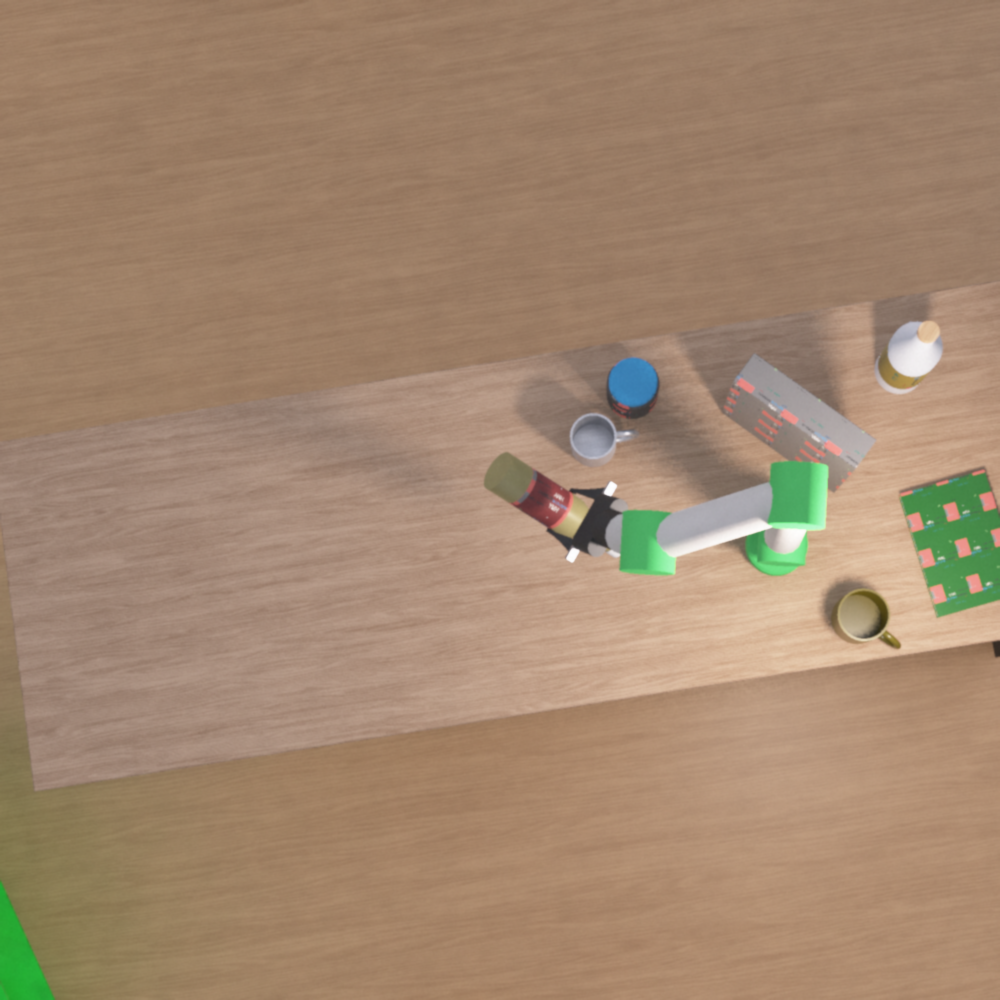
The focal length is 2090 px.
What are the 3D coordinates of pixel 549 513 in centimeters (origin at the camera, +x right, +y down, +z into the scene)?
(7.0, 1.9, 293.8)

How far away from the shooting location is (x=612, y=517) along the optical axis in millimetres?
2792

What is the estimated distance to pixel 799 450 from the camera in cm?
313.6

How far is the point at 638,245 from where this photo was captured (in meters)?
4.215

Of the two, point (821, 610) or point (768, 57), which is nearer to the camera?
point (821, 610)

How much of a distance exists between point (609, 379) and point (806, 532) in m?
0.377

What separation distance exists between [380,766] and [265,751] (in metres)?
0.881

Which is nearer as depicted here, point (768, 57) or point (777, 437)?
point (777, 437)

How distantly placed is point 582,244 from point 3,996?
1828 millimetres

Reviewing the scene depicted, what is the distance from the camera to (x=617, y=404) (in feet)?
10.479

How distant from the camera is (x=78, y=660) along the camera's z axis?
3280mm

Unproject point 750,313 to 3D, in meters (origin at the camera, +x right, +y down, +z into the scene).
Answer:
(0.502, -0.374, 4.187)

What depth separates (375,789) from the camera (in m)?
4.105

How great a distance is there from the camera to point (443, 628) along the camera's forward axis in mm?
3260

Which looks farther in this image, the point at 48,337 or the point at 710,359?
the point at 48,337

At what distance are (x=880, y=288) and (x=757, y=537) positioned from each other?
113.5cm

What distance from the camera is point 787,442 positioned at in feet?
10.310
